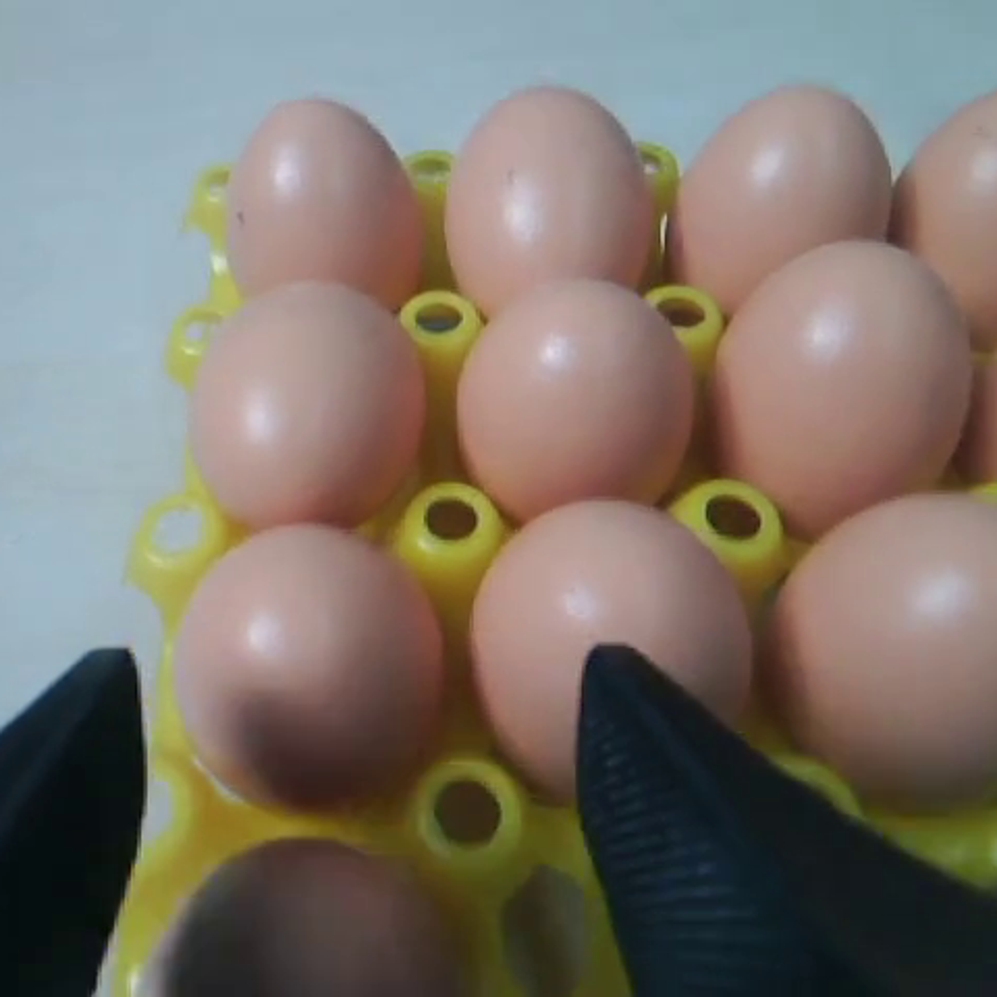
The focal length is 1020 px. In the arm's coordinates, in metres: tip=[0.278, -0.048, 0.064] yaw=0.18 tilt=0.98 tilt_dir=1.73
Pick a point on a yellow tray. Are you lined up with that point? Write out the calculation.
Yellow tray: pixel (403, 545)
Spot straight below the gripper: (349, 815)
Error right in the picture ≈ 0.010 m
Error up in the picture ≈ 0.047 m
Picture right, in the arm's axes = (cos(yaw), sin(yaw)) = (cos(0.18), sin(0.18)) = (0.984, 0.179)
Picture up, in the arm's axes = (-sin(yaw), cos(yaw)) = (-0.179, 0.984)
Move = error right × picture right + error up × picture up = 0.010 × (0.984, 0.179) + 0.047 × (-0.179, 0.984) = (0.001, 0.048) m
New position = tip + move = (0.278, -0.048) + (0.001, 0.048) = (0.279, 0.000) m
Distance to move = √(0.001² + 0.048²) = 0.048 m
Lined up (within 0.02 m)? 0.048 ≥ 0.02, so no
